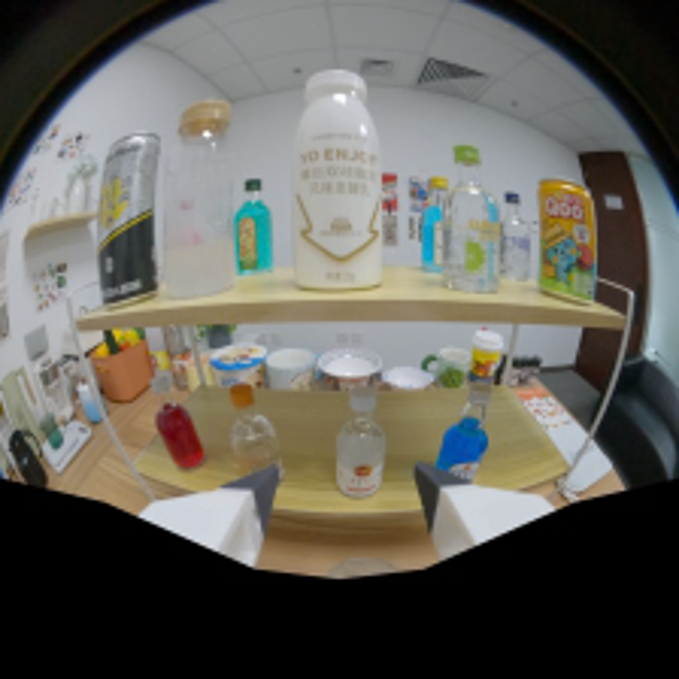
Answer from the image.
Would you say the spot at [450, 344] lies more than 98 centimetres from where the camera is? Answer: yes
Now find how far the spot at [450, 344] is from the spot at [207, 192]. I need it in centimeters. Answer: 219.0 centimetres
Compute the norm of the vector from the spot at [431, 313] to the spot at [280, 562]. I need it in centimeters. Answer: 34.6 centimetres
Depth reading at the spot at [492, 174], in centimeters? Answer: 154.8 centimetres
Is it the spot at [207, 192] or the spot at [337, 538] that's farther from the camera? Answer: the spot at [337, 538]
